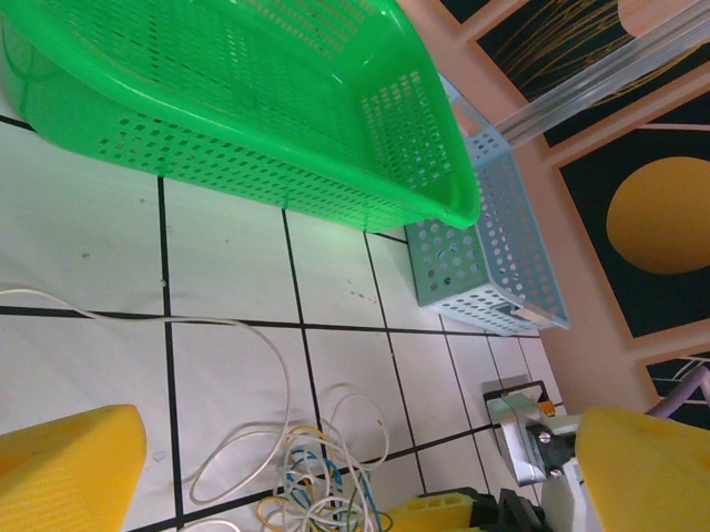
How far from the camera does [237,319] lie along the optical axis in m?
0.275

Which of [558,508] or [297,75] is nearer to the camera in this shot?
[558,508]

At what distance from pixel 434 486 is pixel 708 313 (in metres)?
0.510

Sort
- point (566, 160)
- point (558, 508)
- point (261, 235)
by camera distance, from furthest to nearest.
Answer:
point (566, 160) > point (261, 235) > point (558, 508)

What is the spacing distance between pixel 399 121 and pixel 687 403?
55.8cm

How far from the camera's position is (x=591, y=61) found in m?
0.706

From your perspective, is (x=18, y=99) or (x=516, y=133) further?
(x=516, y=133)

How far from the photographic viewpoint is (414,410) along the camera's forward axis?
1.220 feet

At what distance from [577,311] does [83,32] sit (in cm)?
72.6

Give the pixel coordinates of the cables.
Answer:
(321, 493)

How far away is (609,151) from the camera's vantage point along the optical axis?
0.716m

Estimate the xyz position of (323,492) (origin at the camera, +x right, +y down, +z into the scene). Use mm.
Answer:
(-18, 139, 271)

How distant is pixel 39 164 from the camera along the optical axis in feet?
0.724

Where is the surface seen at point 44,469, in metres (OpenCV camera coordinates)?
(-0.047, 0.031, 0.066)

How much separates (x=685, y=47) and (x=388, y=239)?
59.4cm

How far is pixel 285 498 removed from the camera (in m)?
0.251

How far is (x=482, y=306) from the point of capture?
1.458 ft

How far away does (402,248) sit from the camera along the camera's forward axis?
463 mm
